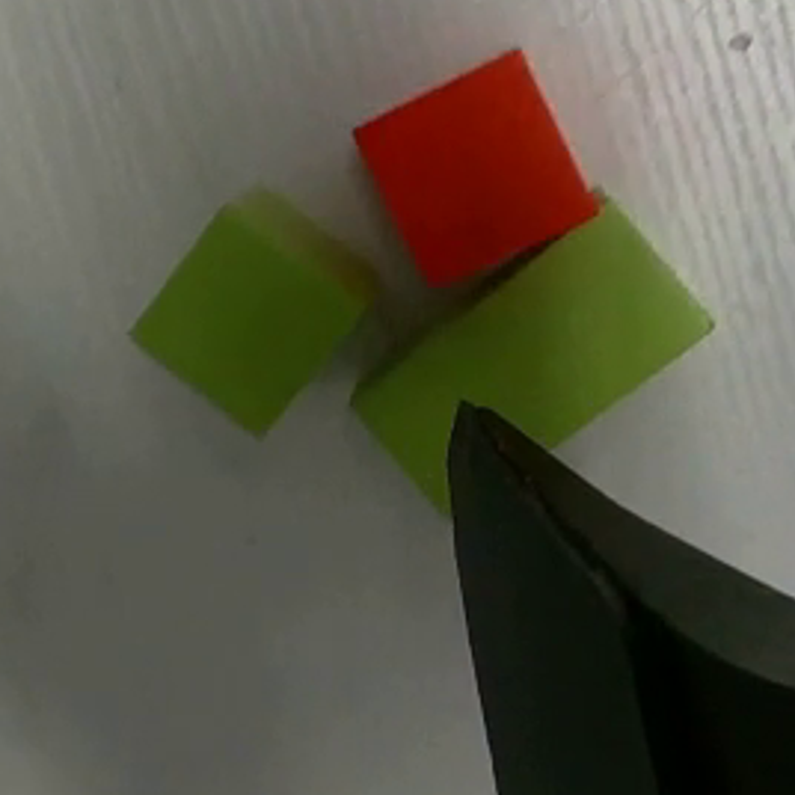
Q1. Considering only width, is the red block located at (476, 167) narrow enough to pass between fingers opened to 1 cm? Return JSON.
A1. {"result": false}

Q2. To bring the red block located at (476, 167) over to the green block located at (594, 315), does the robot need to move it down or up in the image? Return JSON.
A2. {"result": "down"}

